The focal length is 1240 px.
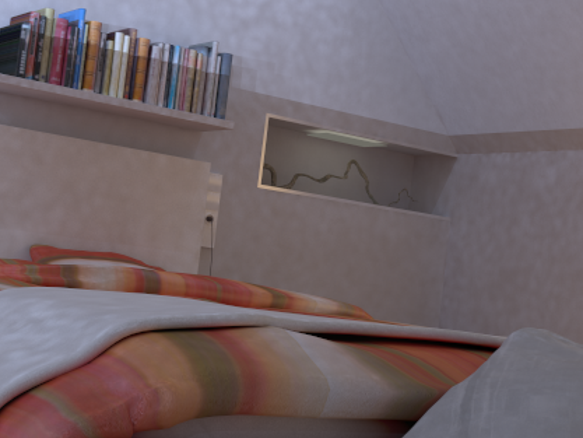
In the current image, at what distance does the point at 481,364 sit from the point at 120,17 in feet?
10.3

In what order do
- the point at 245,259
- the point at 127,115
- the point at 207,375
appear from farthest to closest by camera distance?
the point at 245,259 → the point at 127,115 → the point at 207,375

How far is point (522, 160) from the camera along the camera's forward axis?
5172 millimetres

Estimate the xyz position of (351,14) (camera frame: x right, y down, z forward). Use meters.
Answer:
(0.25, -0.85, 5.16)

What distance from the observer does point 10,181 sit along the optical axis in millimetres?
4223

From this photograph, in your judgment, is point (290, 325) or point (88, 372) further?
point (290, 325)

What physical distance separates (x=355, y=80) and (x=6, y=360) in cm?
382

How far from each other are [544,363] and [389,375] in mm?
211

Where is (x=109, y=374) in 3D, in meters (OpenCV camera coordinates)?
(-0.20, 0.17, 1.36)

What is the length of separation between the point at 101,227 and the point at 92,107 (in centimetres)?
43

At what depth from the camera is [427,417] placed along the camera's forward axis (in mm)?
1468

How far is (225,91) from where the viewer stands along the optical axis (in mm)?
4572

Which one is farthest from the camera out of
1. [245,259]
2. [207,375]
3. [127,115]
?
[245,259]

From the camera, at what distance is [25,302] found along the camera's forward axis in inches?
66.7

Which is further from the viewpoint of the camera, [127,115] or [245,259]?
[245,259]

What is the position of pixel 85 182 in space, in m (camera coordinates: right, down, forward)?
(-0.73, -0.13, 4.38)

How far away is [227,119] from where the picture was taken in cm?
483

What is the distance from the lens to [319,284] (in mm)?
5090

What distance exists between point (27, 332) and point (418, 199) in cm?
422

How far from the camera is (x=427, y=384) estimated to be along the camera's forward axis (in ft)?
5.10

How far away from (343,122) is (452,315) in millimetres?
985

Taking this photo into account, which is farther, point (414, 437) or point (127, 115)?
point (127, 115)

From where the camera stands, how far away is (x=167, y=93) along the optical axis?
14.6 ft
